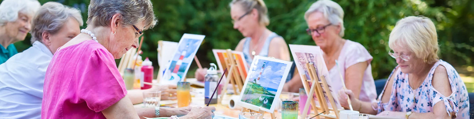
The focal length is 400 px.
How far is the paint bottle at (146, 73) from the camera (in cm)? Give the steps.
Edge pixels: (147, 57), (146, 89)
Physical size ~ 27.1 cm
Apparent size = sqrt((147 - 146)**2 + (89 - 57)**2) = 32 px
Depth = focal length * physical size / apparent size = 400 * 27.1 / 32 = 338.8 cm
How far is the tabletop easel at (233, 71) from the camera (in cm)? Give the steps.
Edge pixels: (228, 49), (225, 92)
Physical size ~ 31.4 cm
Apparent size = sqrt((228 - 225)**2 + (92 - 49)**2) = 43 px
Depth = focal length * physical size / apparent size = 400 * 31.4 / 43 = 292.1 cm
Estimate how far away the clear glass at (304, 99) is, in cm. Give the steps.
Edge pixels: (301, 88), (301, 113)
Physical size ~ 15.1 cm
Apparent size = 113 - 88 = 25 px
Depth = focal length * physical size / apparent size = 400 * 15.1 / 25 = 241.6 cm
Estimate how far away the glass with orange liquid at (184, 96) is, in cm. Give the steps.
Edge pixels: (183, 81), (184, 106)
Physical size ~ 16.2 cm
Apparent size = sqrt((184 - 183)**2 + (106 - 81)**2) = 25 px
Depth = focal length * physical size / apparent size = 400 * 16.2 / 25 = 259.2 cm
